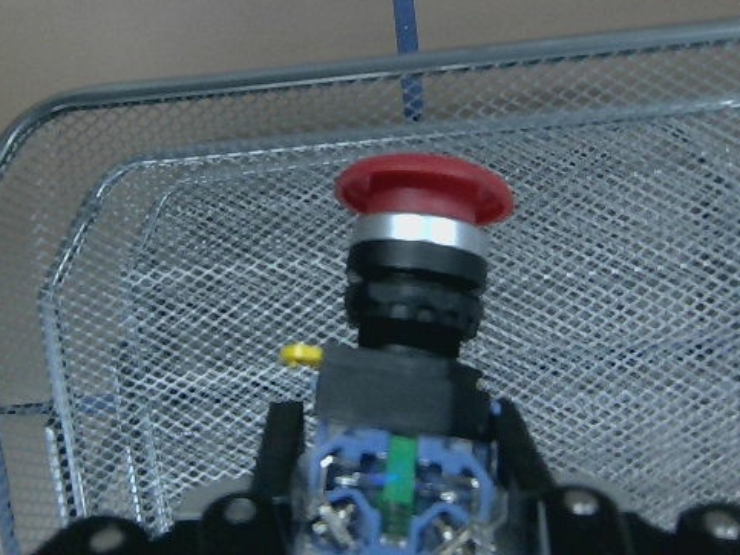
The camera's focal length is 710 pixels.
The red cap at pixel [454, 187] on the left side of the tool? No.
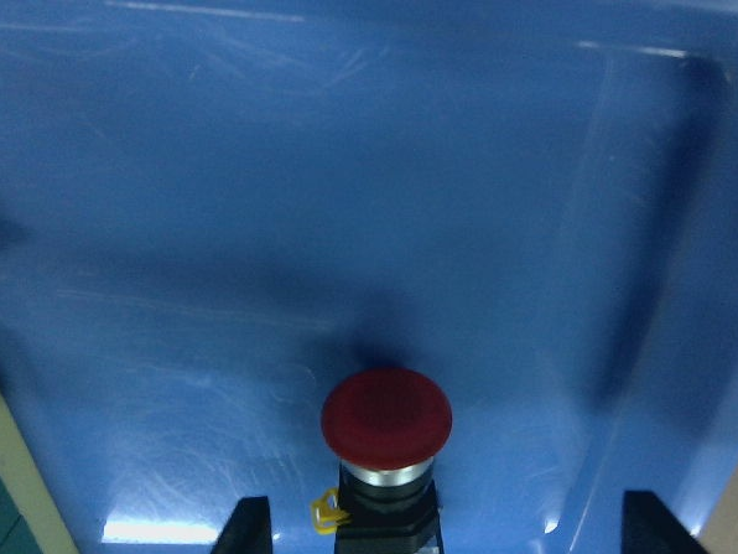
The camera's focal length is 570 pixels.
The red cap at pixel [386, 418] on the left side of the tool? Yes.
